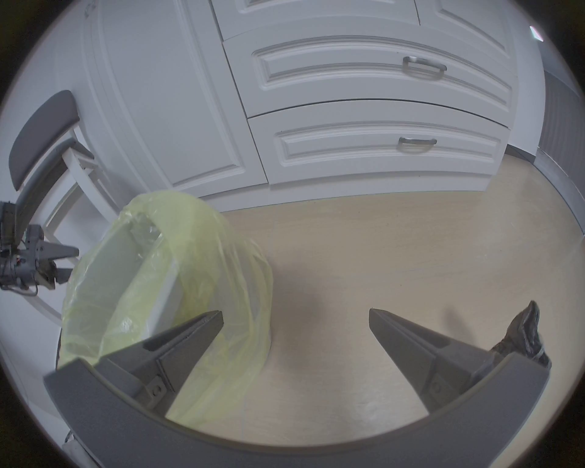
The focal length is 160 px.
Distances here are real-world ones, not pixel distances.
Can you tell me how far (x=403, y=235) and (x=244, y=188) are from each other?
17.68 inches

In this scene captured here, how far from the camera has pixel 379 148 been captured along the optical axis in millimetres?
322

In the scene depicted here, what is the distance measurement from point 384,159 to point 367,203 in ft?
0.422

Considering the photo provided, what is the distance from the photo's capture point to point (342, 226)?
0.384 m

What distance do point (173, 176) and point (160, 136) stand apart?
13.4 cm

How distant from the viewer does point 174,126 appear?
29.6 cm

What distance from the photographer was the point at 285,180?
41.5cm

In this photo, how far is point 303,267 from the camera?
1.086 ft

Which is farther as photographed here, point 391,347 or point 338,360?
point 338,360

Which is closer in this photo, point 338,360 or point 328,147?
point 338,360

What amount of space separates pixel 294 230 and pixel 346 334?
0.266m

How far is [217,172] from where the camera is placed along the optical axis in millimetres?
409

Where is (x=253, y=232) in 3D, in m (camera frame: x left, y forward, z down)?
(0.107, 0.436, -0.006)

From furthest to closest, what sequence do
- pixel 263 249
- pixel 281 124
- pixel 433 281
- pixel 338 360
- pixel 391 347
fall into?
pixel 263 249 > pixel 281 124 > pixel 433 281 > pixel 338 360 > pixel 391 347

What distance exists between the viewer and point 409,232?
0.327 m

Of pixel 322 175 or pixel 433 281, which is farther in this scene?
pixel 322 175

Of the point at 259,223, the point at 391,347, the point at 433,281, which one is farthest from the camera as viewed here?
the point at 259,223

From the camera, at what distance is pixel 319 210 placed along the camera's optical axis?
442mm

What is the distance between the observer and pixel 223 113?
0.934 feet

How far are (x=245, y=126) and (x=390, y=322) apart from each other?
41.2 centimetres

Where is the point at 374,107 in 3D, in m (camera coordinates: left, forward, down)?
(-0.173, 0.251, -0.265)

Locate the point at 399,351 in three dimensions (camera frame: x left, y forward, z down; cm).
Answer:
(-5.3, 5.8, 5.8)

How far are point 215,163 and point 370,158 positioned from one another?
404mm
